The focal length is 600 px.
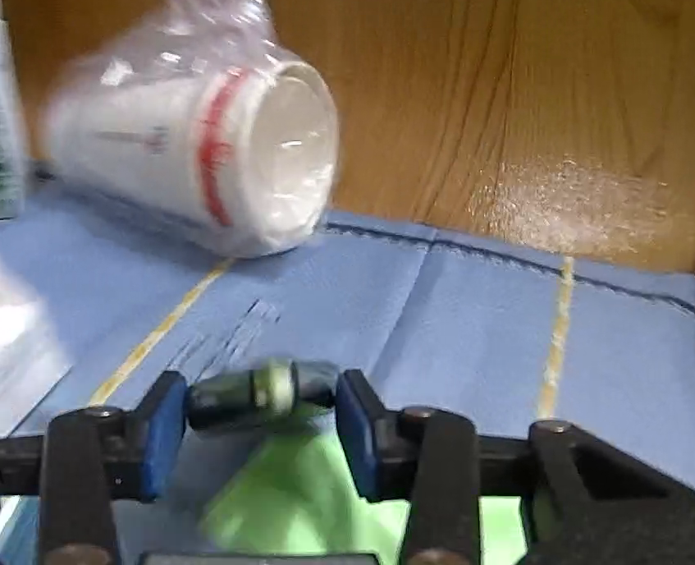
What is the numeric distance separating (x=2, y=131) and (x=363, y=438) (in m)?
0.26

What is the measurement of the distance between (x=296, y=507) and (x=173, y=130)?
0.17 meters

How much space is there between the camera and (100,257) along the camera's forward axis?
0.27m

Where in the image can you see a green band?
[267, 384]

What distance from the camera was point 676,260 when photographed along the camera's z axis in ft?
0.91

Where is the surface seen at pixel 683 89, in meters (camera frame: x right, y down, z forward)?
(0.186, -0.098, 0.278)

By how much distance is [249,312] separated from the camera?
0.24 meters

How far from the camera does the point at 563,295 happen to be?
25.5cm

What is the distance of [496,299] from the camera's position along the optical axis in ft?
0.83

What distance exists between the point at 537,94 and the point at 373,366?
18.1cm

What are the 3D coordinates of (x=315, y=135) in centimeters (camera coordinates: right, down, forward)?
(-1.3, -6.4, 26.0)

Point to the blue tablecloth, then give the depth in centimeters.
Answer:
[480, 320], 24.2 centimeters

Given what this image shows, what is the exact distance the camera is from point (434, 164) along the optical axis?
1.050ft

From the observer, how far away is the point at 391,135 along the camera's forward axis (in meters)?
0.32

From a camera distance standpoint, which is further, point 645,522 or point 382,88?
point 382,88

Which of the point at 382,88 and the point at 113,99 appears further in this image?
the point at 382,88

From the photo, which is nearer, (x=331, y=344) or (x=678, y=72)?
(x=331, y=344)

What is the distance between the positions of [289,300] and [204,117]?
3.39 inches

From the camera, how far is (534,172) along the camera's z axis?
31.3 cm

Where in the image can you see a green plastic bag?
(307, 505)
